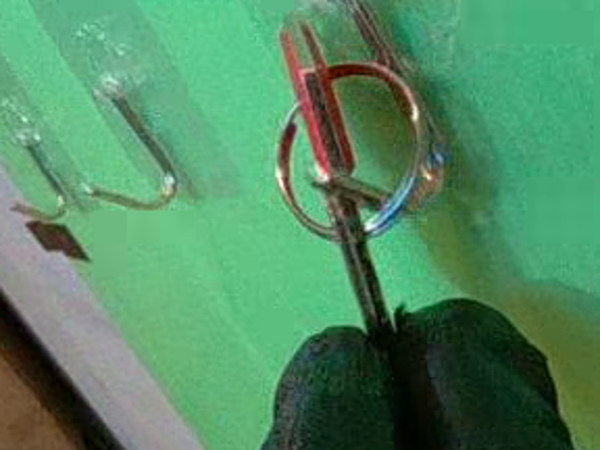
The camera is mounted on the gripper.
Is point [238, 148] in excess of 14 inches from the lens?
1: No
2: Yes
1

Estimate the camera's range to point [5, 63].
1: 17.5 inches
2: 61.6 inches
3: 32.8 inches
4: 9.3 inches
4

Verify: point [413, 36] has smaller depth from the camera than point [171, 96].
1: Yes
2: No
1

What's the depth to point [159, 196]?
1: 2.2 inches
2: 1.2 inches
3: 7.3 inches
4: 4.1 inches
3

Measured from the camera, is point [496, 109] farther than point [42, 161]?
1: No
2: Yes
1

